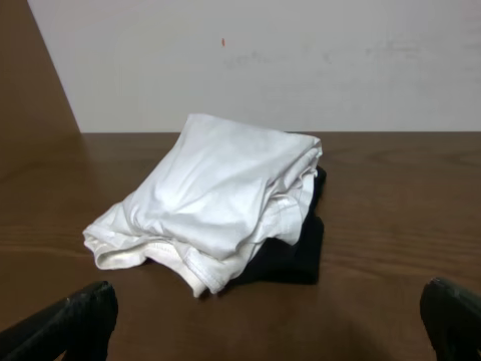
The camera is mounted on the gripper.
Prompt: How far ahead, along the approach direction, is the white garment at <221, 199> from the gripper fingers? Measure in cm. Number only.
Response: 19.4

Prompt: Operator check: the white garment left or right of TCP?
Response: left

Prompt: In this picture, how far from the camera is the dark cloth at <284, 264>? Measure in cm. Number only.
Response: 29.6

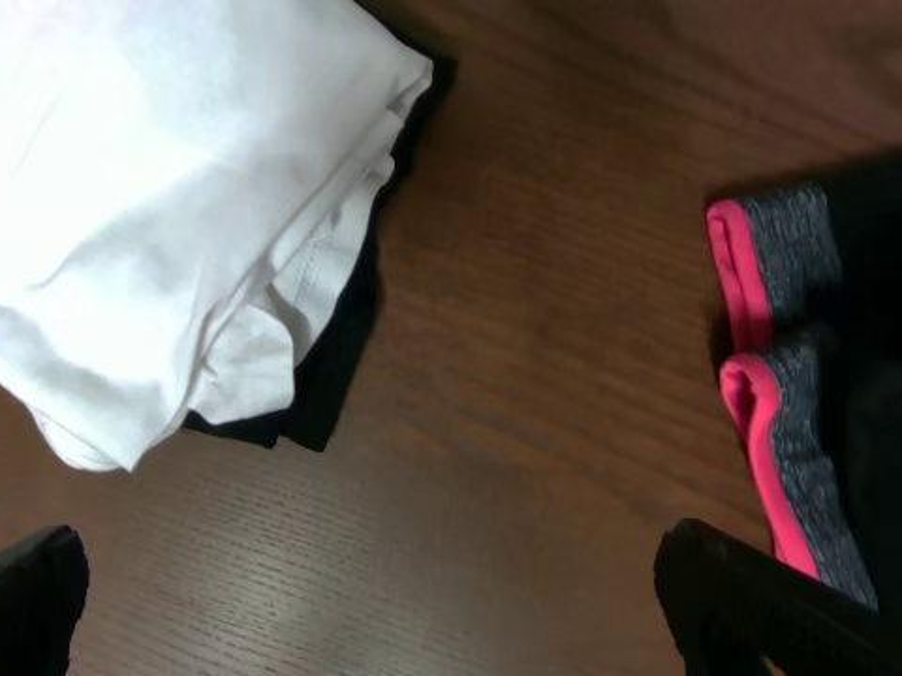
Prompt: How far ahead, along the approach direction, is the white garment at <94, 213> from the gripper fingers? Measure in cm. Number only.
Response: 14.6

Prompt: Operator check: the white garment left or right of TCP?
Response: left

